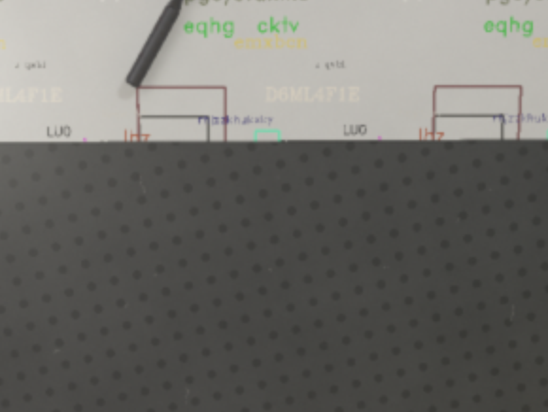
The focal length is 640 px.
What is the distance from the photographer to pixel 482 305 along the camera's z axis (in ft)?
1.148

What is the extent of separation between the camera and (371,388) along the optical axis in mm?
343

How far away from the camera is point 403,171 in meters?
0.344

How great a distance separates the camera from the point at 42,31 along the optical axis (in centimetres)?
32.2

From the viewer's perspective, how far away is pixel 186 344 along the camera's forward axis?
0.331 m

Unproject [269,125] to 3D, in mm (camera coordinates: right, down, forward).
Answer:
(-3, -39, 335)

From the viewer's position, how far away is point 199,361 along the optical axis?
33.2 centimetres

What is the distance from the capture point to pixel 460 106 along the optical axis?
1.139ft

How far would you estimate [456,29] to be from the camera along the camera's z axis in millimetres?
347

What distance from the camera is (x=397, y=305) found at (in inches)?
13.56
